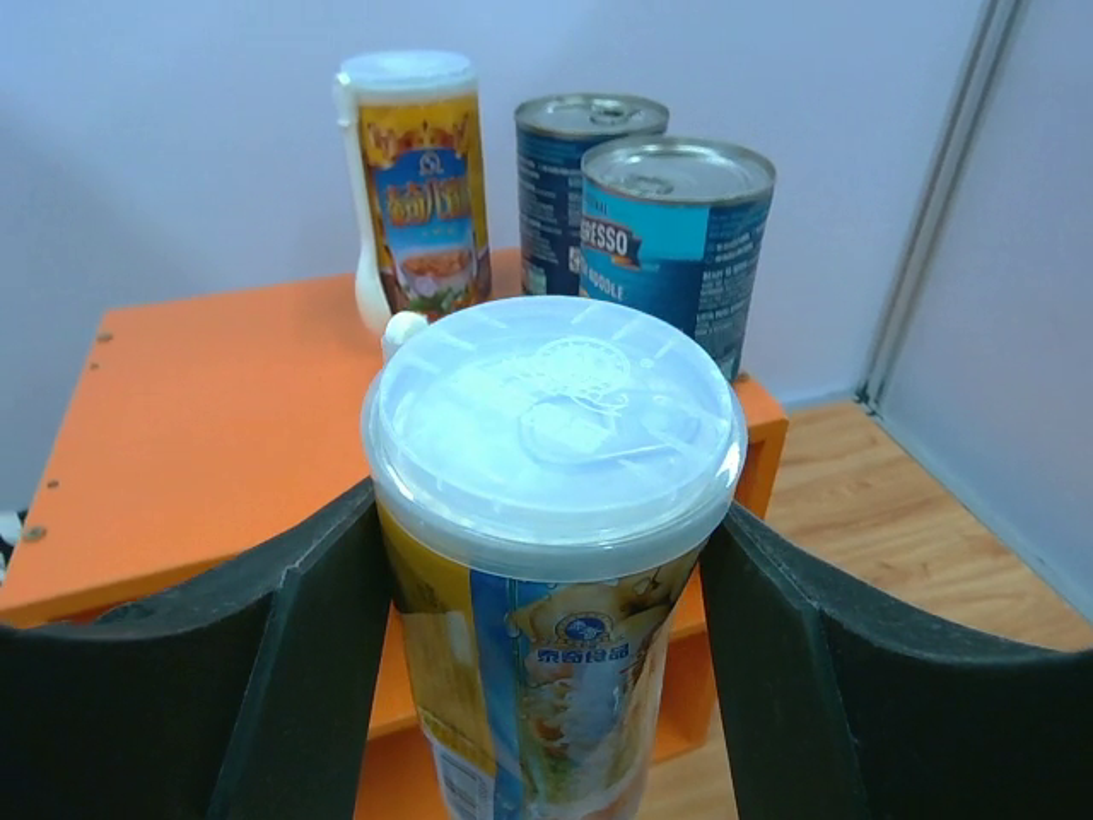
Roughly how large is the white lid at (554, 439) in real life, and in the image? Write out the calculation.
True size ≈ 6.3 cm
Edge pixels: (364, 439), (745, 439)
Size in pixels = 745 - 364 = 381 px
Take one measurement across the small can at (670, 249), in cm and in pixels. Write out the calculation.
True size ≈ 7.8 cm
Edge pixels: (581, 233), (756, 266)
Size in pixels = sqrt((756 - 581)^2 + (266 - 233)^2) = 178 px
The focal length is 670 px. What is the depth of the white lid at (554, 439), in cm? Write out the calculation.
Distance = focal length * true size / size in pixels = 670 * 6.3 / 381 = 11.1 cm
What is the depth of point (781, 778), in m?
0.089
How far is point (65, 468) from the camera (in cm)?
30.4
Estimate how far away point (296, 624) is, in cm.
8.5
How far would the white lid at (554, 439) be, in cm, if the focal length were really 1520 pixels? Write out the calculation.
Distance = focal length * true size / size in pixels = 1520 * 6.3 / 381 = 25.1 cm
